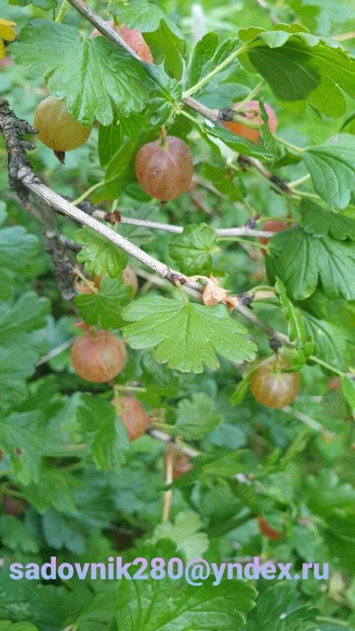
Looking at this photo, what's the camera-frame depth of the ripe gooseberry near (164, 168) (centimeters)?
Roughly 23.6 cm.
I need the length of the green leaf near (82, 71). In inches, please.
Roughly 1.6 in.
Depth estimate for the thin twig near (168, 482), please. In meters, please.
Roughly 0.318 m.
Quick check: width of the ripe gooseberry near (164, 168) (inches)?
Roughly 0.7 in.
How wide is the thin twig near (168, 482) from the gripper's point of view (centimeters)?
Roughly 0.3 cm.
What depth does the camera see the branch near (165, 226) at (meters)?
Roughly 0.262 m.
